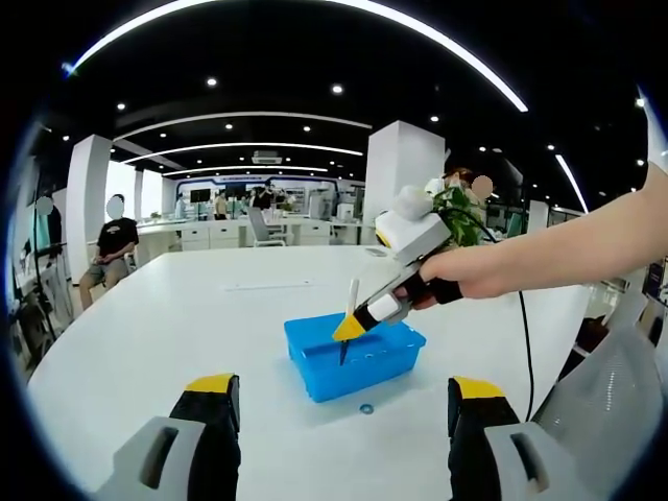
Judging by depth only, is point (308,407) nearer to the viewer than point (225,204)? (Y/N) Y
Please report the distance between the lens and point (299,183). [centimeters] Just the number. 478.6
whats closer to the camera point (413,399) or point (220,334) point (413,399)
Depth of point (336,164) from the viewer? [centimeters] Just the number. 477.8
